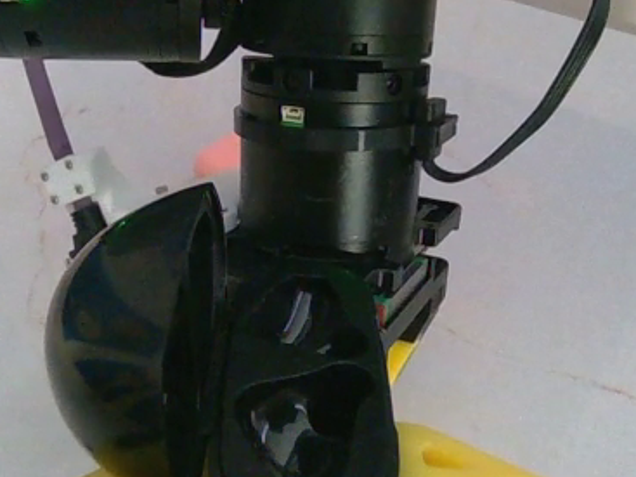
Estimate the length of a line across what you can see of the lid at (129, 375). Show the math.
Actual span ≈ 3.0 cm
Opposite edges: (121, 475), (143, 209)
Span in pixels = √((143 − 121)² + (475 − 209)²) = 267 px
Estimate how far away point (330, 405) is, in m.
0.08
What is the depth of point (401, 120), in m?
0.19
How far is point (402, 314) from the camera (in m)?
0.20
